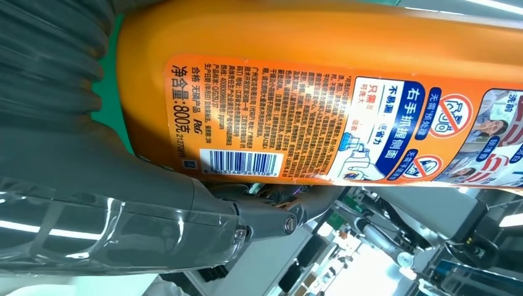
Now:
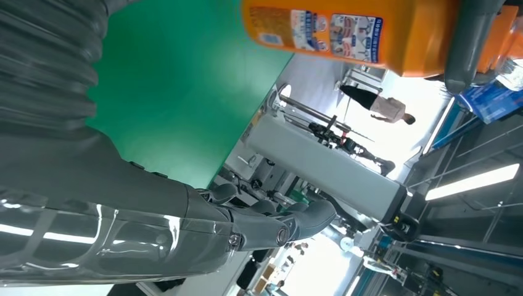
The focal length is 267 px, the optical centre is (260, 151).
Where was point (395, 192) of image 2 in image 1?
[472, 207]
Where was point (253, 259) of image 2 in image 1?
[297, 263]
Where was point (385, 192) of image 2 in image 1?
[458, 206]
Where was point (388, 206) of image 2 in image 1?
[461, 222]
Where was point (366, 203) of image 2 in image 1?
[433, 216]
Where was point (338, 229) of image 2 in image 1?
[396, 242]
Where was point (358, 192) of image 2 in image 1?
[424, 202]
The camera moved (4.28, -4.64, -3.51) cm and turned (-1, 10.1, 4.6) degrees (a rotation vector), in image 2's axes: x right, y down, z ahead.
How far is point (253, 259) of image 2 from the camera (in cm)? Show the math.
Match in image 1: (297, 263)
Lens distortion: small
Corrected for the turn = (297, 263) rotated by (1, -10.1, -4.6) degrees = (258, 255)
Shift in x = 258 - 253 = 5 px, too small to triangulate
Depth ~ 211.8 cm
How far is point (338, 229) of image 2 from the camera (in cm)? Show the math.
Match in image 1: (396, 242)
Lens distortion: small
Corrected for the turn = (396, 242) rotated by (1, -10.1, -4.6) degrees = (347, 222)
Shift in x = 347 - 338 = 9 px, too small to triangulate
Depth ~ 161.2 cm
